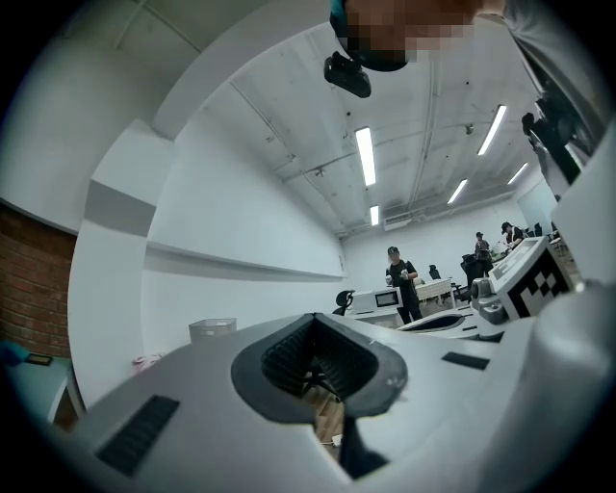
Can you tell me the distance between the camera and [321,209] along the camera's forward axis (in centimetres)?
347.2

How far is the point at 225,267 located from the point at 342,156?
2.42m

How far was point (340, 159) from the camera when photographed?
81.39 inches

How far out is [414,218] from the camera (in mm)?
4079

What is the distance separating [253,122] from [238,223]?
4.357 feet

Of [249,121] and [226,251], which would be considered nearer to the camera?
[226,251]

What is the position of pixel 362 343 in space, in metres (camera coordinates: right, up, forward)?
(0.027, -0.051, 0.065)

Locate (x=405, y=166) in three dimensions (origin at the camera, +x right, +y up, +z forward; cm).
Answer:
(213.9, 178.0, 267.7)

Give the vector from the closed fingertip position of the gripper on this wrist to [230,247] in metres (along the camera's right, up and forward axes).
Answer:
(-0.693, 0.032, 1.053)

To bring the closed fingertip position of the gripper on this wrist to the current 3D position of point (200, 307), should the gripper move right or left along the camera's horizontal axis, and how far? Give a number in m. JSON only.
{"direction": "left", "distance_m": 0.849}

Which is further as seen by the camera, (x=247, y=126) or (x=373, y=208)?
(x=373, y=208)

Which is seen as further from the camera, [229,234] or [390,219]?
[390,219]

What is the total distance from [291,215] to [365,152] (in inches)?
57.94

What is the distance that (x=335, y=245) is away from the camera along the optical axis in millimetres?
4537

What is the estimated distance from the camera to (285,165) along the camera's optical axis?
2.05 metres

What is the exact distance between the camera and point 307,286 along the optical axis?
8.359ft

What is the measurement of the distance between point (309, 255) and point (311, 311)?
1001 millimetres

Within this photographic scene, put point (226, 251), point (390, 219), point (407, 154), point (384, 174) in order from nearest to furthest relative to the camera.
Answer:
point (226, 251)
point (407, 154)
point (384, 174)
point (390, 219)

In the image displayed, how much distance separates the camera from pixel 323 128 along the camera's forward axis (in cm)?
177.4

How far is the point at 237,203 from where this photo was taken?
1.35 metres

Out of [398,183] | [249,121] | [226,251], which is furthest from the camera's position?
[398,183]

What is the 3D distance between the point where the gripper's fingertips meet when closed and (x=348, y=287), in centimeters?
516.4

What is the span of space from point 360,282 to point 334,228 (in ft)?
6.78

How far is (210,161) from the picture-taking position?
1109 millimetres

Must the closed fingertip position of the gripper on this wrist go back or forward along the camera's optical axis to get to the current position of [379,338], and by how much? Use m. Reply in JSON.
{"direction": "back", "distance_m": 0.043}

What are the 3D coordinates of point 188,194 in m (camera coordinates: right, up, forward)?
(-0.925, 0.392, 0.882)

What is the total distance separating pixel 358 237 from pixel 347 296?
13.713 feet
